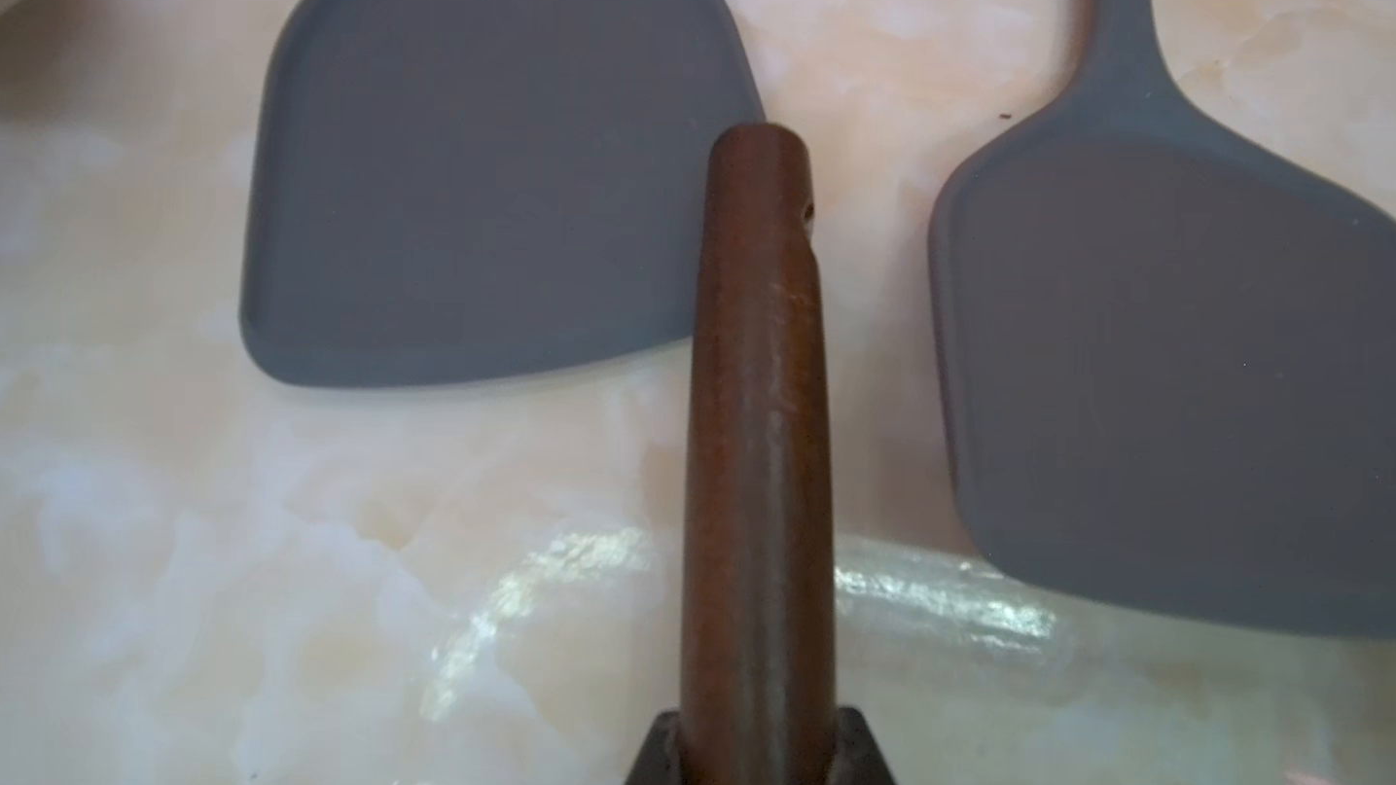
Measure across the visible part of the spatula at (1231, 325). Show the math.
Real span ≈ 9.5 cm
Endpoints: (971, 531), (1378, 210)
Span in the image = √((1378 − 971)² + (531 − 210)²) = 518 px
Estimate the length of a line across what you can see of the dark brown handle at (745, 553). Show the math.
Real span ≈ 1.9 cm
Endpoints: (685, 553), (832, 553)
Span in the image = 832 − 685 = 147 px
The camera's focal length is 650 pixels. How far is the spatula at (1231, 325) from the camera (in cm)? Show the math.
Distance from the camera = focal length × real span / span in the image = 650 × 9.5 / 518 = 11.9 cm
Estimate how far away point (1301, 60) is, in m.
0.143
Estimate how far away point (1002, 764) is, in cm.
11.0
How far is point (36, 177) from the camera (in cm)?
11.9
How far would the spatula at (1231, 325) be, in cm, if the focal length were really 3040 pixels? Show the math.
Distance from the camera = focal length × real span / span in the image = 3040 × 9.5 / 518 = 55.8 cm
